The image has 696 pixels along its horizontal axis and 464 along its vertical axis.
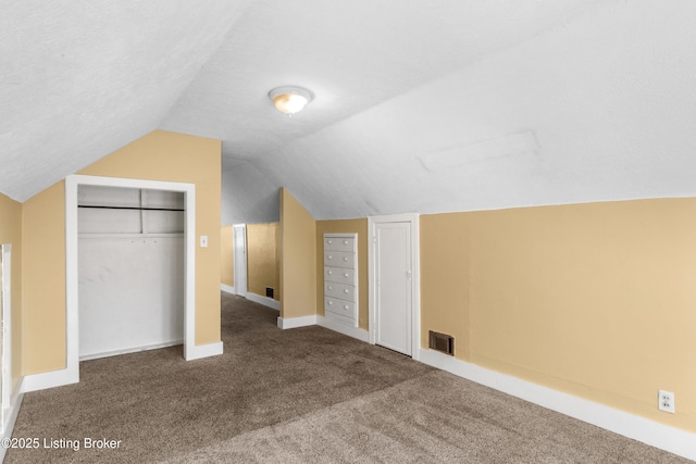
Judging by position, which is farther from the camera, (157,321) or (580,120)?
(157,321)

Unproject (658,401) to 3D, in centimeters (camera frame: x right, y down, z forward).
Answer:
(197, 108, 233)

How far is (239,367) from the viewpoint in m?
3.71

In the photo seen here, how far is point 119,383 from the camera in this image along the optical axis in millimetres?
3328

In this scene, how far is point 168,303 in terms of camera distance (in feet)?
14.8

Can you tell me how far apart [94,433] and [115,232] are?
242 cm

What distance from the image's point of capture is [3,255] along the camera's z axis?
8.11 feet

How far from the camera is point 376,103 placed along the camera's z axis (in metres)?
3.06

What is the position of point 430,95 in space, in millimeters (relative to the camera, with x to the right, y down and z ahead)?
(604, -1008, 2697)

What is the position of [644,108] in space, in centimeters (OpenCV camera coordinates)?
(161, -67, 199)

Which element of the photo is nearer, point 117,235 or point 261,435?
point 261,435

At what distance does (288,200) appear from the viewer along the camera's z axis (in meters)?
5.38

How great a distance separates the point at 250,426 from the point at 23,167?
2117mm

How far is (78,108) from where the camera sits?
1.64 meters

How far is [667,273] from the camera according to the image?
2.31 m

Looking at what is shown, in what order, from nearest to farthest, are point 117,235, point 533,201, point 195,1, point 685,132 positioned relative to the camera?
point 195,1 → point 685,132 → point 533,201 → point 117,235

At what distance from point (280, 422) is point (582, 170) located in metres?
2.73

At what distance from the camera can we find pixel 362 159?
3770 mm

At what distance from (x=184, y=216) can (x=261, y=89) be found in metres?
2.26

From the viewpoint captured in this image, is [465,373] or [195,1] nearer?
[195,1]

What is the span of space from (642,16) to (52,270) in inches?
179

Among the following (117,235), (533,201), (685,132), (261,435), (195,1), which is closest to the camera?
(195,1)

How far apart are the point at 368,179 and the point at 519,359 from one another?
7.31ft
